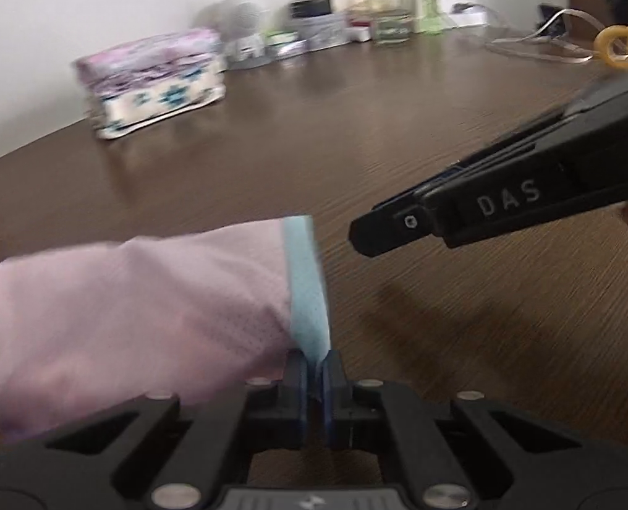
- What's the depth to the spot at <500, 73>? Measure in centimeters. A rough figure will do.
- 54 centimeters
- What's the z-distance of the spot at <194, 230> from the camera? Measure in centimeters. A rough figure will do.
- 29 centimeters
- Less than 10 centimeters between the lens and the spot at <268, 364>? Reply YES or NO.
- NO
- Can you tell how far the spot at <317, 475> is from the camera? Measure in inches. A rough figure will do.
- 6 inches
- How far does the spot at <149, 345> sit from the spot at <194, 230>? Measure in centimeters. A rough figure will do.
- 15 centimeters
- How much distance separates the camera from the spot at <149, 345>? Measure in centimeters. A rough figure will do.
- 16 centimeters
